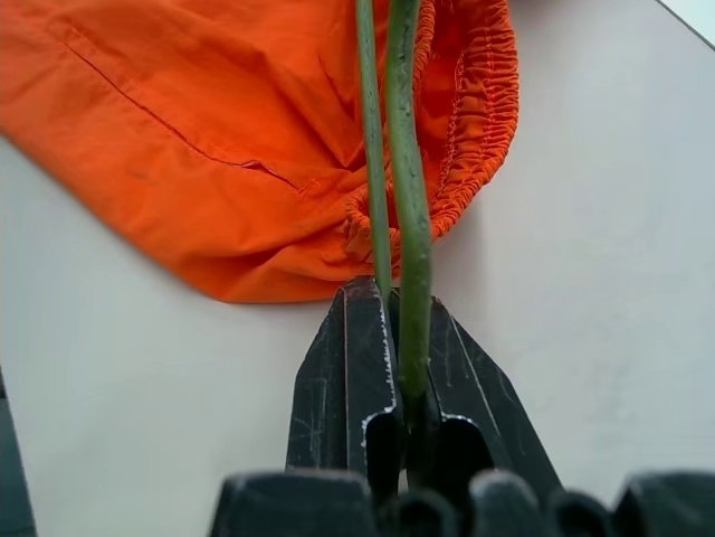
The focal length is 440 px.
Measure the straight-line distance from the surface at (73, 94) to the surface at (411, 219).
The surface at (73, 94) and the surface at (411, 219) sit about 0.191 metres from each other.
Could you check which is nearer to the camera, the surface at (384, 337) or the surface at (73, 94)?
Weighing the surface at (384, 337) against the surface at (73, 94) for camera distance, the nearer is the surface at (384, 337).
Range to the surface at (465, 78)?
From the lens, the surface at (465, 78) is about 0.129 metres away.
How far away does the surface at (372, 324) sit from the point where this was shot?
The surface at (372, 324) is at a depth of 0.070 metres.
From the camera's viewpoint, is the surface at (145, 139) closer in than the surface at (411, 219)? Reply YES or NO.
NO
0.22 metres — is the surface at (468, 68) closer than that to the camera? Reply YES or NO.
YES
